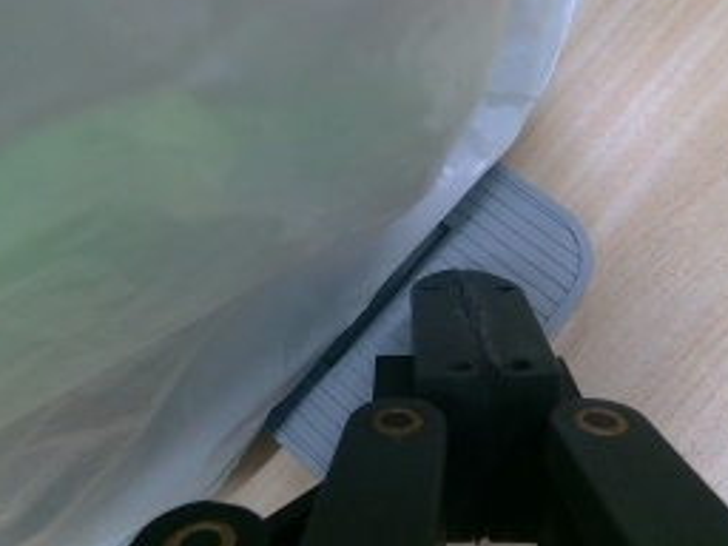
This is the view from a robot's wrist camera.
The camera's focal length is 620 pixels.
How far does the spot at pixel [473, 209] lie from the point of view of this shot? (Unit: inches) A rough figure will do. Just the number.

4

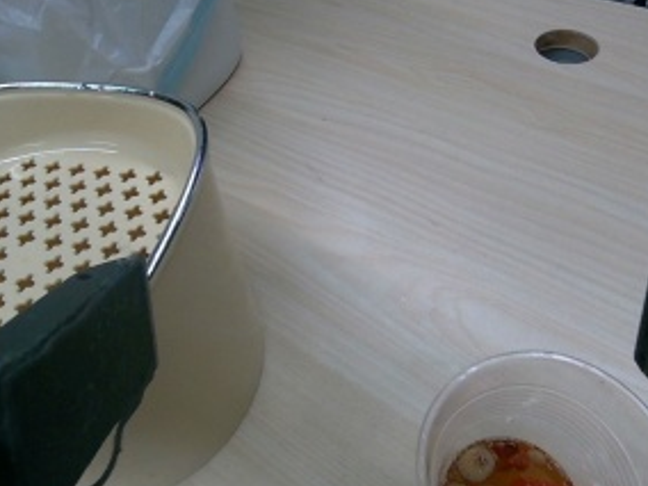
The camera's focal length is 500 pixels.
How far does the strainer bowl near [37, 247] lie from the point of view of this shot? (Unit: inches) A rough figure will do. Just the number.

8

